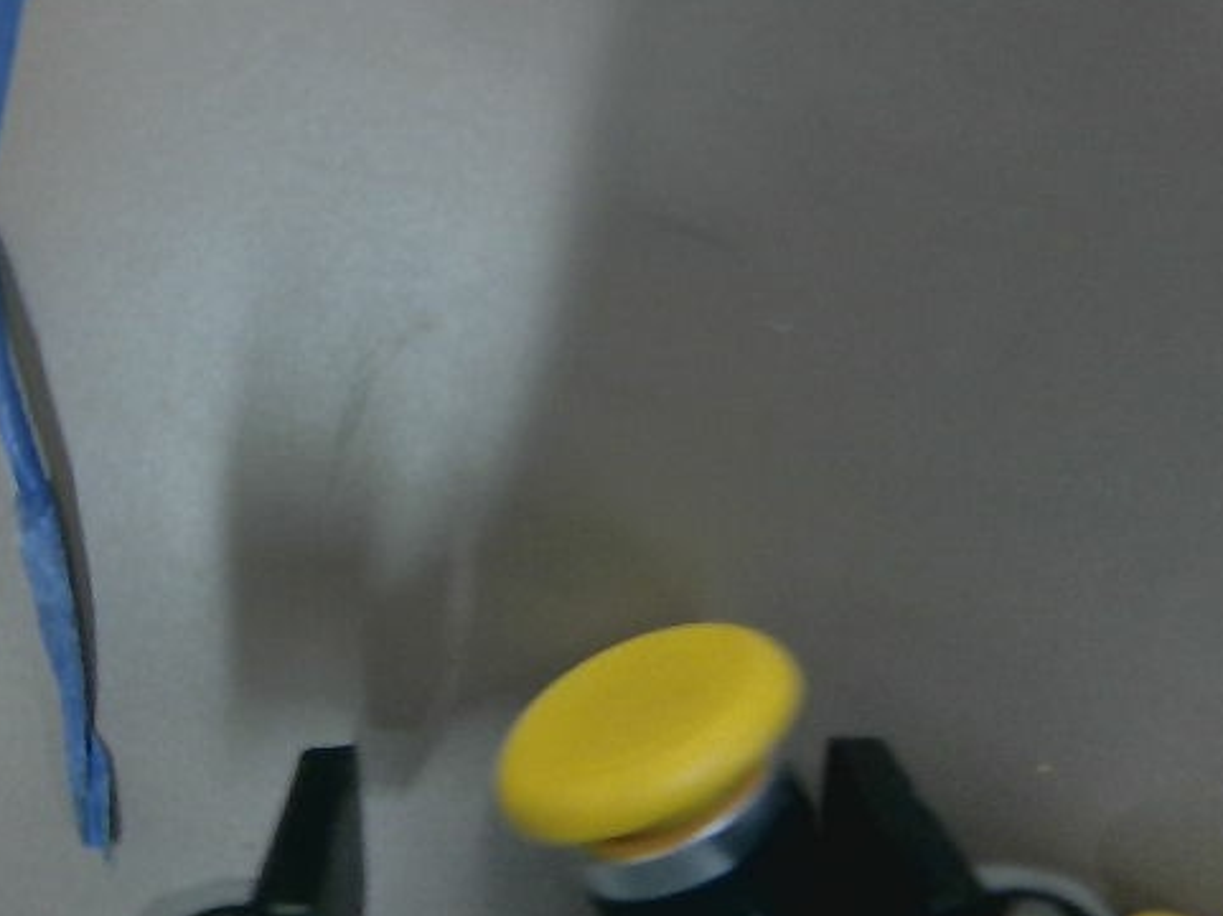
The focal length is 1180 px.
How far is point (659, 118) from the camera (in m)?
0.153
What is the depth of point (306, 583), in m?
0.165
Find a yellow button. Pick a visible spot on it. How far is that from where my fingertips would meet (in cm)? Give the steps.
Where the fingertips would meet: pixel (586, 801), depth: about 16.0 cm
Yellow button: pixel (644, 741), depth: about 13.4 cm
Forward = object depth - fingertip depth = 13.4 - 16.0 = -2.6 cm
Right of the fingertips: about 0.5 cm
Down from the fingertips: about -1.6 cm
Straight-line distance = sqrt(forward^2 + right^2 + down^2) = sqrt((-2.6)^2 + 0.5^2 + (-1.6)^2) = 3.1 cm
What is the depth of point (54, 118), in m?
0.156
